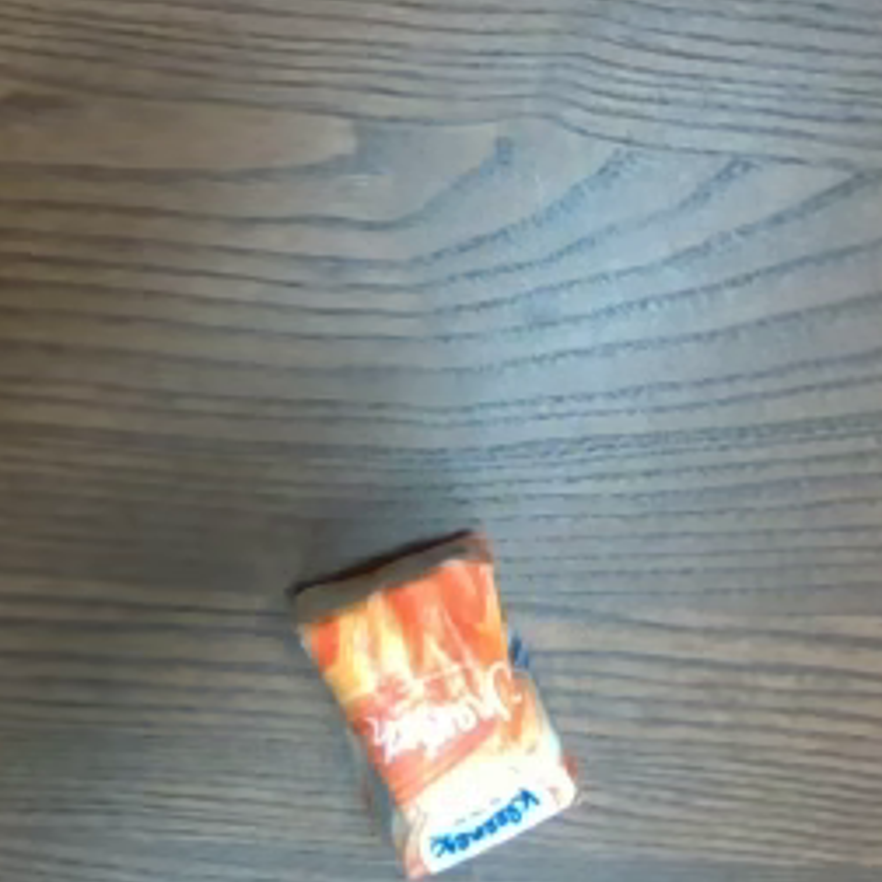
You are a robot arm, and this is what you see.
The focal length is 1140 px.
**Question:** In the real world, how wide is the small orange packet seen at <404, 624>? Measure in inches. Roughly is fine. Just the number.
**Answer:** 2

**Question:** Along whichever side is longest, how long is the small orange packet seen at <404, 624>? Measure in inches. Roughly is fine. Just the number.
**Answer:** 3

